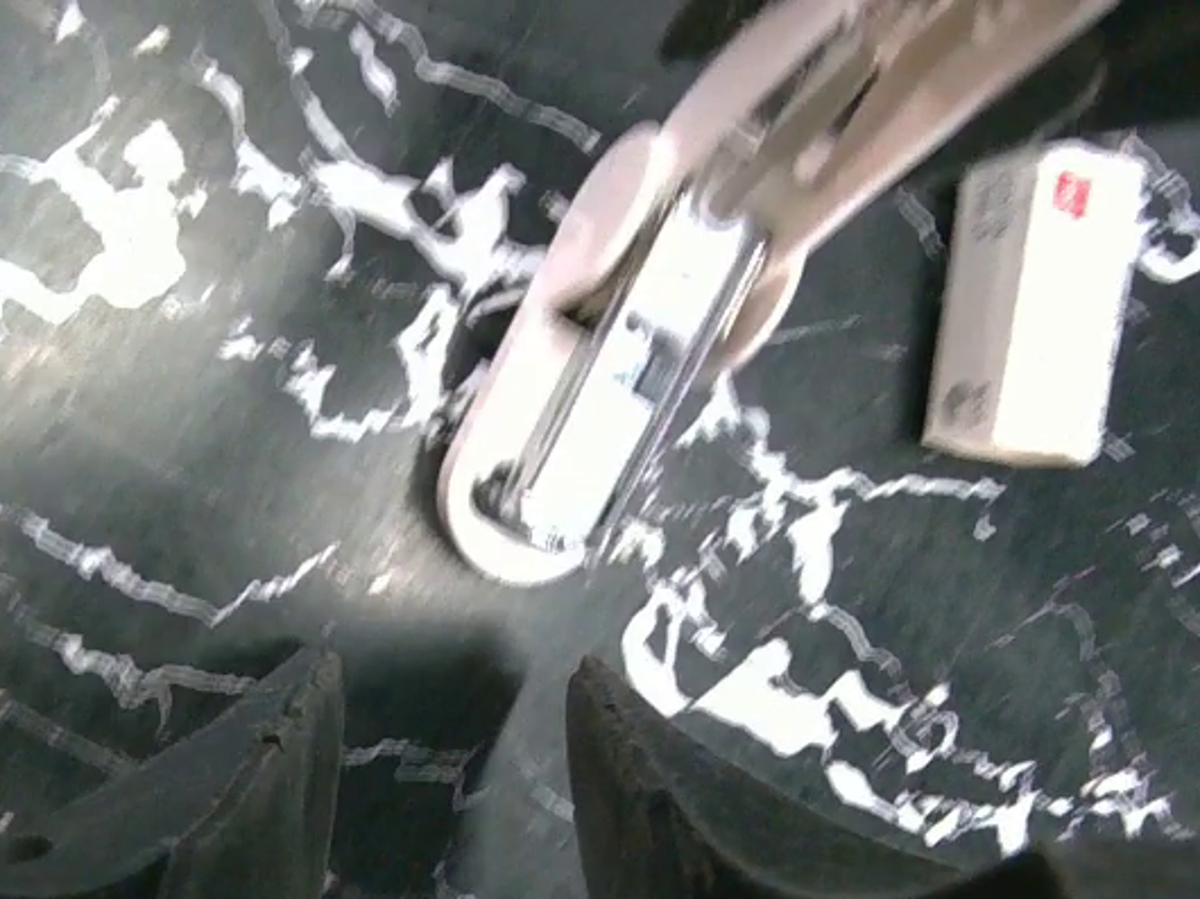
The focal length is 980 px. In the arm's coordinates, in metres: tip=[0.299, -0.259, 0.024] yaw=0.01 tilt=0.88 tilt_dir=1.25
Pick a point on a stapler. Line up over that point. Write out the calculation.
Stapler: pixel (838, 89)
Going straight down, the gripper lands at: (428, 659)
Gap right in the picture ≈ 0.033 m
Gap up in the picture ≈ 0.076 m
Picture right, in the arm's axes = (cos(yaw), sin(yaw)) = (cos(0.01), sin(0.01)) = (1.000, 0.010)
Picture up, in the arm's axes = (-sin(yaw), cos(yaw)) = (-0.010, 1.000)
Move = gap right × picture right + gap up × picture up = 0.033 × (1.000, 0.010) + 0.076 × (-0.010, 1.000) = (0.032, 0.076) m
New position = tip + move = (0.299, -0.259) + (0.032, 0.076) = (0.331, -0.183) m
Length of the move = √(0.032² + 0.076²) = 0.082 m
Lined up to begin with (within 0.02 m)? 0.082 ≥ 0.02, so no
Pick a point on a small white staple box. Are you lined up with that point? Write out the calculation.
Small white staple box: pixel (1044, 238)
Going straight down, the gripper lands at: (428, 659)
Gap right in the picture ≈ 0.109 m
Gap up in the picture ≈ 0.073 m
Picture right, in the arm's axes = (cos(yaw), sin(yaw)) = (cos(0.01), sin(0.01)) = (1.000, 0.010)
Picture up, in the arm's axes = (-sin(yaw), cos(yaw)) = (-0.010, 1.000)
Move = gap right × picture right + gap up × picture up = 0.109 × (1.000, 0.010) + 0.073 × (-0.010, 1.000) = (0.108, 0.074) m
New position = tip + move = (0.299, -0.259) + (0.108, 0.074) = (0.407, -0.185) m
Length of the move = √(0.108² + 0.074²) = 0.131 m
Lined up (within 0.02 m)? 0.131 ≥ 0.02, so no
